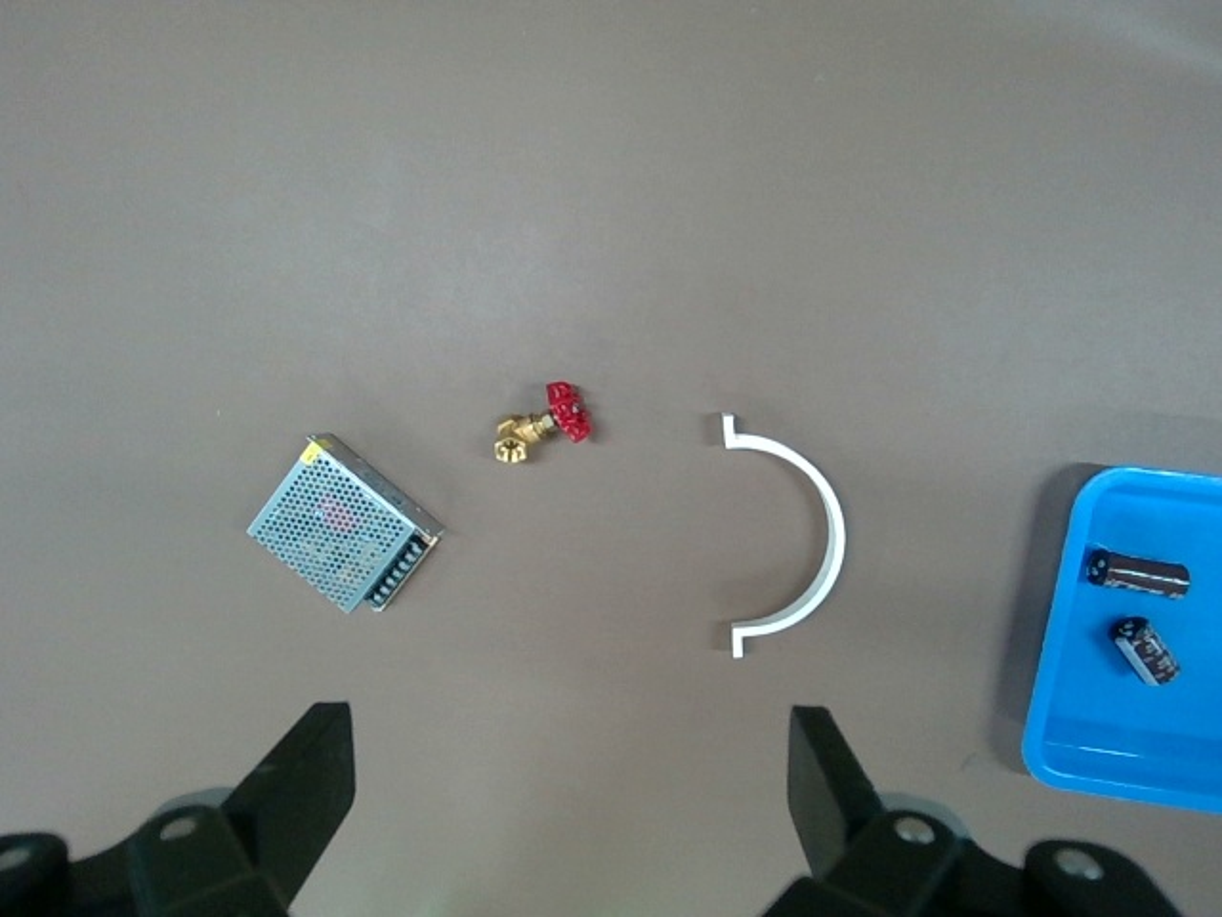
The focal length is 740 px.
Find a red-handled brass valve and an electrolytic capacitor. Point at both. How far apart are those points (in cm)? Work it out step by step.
Red-handled brass valve: pixel (520, 430), depth ≈ 58.6 cm
Electrolytic capacitor: pixel (1135, 639), depth ≈ 57.9 cm
Gap across the image ≈ 51.3 cm
Depth gap = 58.6 − 57.9 = 0.7 cm
Distance = √(gap across the image² + depth gap²) = √(51.3² + 0.7²) = 51.3 cm
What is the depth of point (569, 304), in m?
0.598
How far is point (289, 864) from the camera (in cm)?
12.3
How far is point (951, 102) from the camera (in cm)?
55.3
